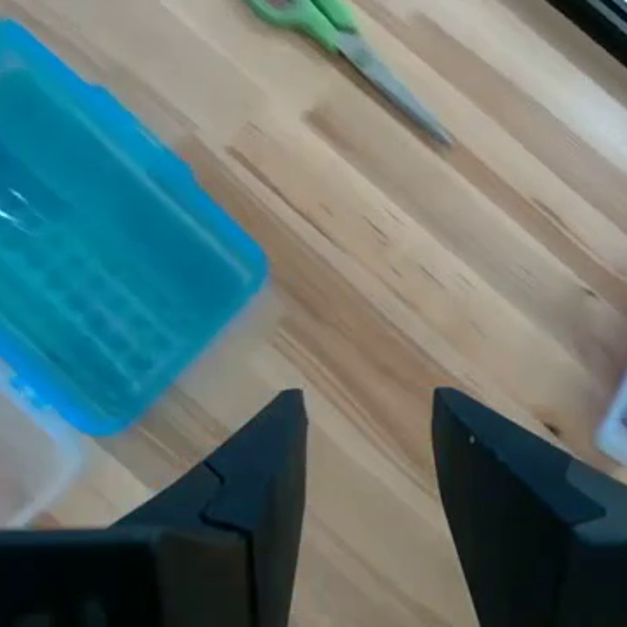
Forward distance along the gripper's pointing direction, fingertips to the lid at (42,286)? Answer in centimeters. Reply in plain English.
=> Along the gripper's pointing direction, the lid at (42,286) lies ahead of the fingertips by 21.4 centimeters.
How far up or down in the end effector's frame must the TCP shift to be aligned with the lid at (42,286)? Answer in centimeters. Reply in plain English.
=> In the gripper's frame, the vertical correction needed to align with the lid at (42,286) is 4.4 centimeters down.
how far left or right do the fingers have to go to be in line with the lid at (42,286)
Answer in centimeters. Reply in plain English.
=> The side offset from the fingertips to the lid at (42,286) works out to 17.4 centimeters left.
